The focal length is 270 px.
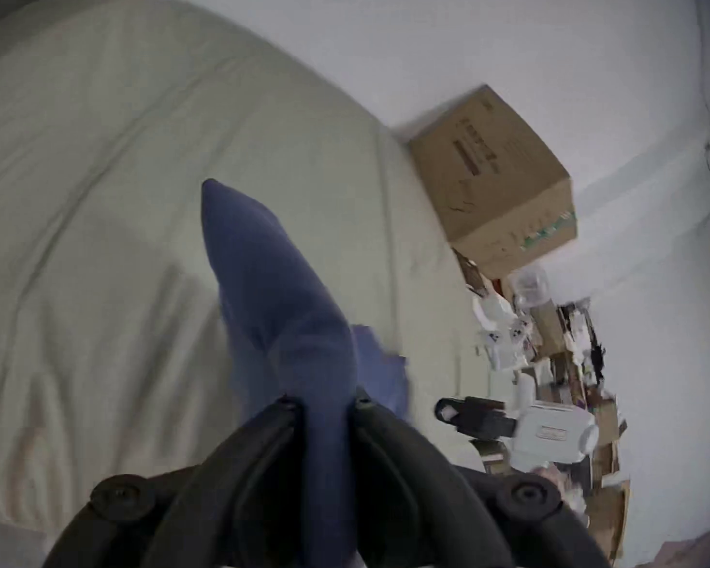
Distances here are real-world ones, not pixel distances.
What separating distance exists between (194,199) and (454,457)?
0.60 m

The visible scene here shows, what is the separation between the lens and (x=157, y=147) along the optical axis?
253 millimetres

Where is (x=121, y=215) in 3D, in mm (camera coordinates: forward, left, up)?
(199, 229, 67)

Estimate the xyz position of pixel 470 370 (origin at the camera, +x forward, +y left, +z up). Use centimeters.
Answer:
(63.0, -29.0, -21.4)

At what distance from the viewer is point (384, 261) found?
52.5cm

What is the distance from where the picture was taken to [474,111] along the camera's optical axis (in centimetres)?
95.8

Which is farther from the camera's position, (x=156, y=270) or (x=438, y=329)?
(x=438, y=329)

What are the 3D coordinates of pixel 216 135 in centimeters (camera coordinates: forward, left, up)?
(33.5, 20.3, 22.4)

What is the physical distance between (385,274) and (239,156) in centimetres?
32.3

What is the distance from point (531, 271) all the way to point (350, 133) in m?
1.17

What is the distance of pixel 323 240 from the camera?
416mm

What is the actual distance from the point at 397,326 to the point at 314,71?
0.95 m

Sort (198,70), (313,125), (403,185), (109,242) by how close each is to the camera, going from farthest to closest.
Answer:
(403,185)
(313,125)
(198,70)
(109,242)

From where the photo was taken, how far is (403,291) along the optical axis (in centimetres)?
53.1

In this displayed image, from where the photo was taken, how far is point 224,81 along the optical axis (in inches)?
15.96

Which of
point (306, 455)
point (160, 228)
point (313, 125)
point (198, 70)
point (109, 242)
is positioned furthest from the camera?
point (313, 125)

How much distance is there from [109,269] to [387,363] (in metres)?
0.37

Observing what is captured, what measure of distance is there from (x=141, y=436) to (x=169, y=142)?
13.30 inches

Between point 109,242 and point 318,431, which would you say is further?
point 109,242

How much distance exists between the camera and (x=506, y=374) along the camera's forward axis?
0.86 m

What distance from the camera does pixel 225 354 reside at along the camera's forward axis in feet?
0.78

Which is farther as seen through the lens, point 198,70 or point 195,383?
point 198,70

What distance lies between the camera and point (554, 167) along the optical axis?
0.69 m
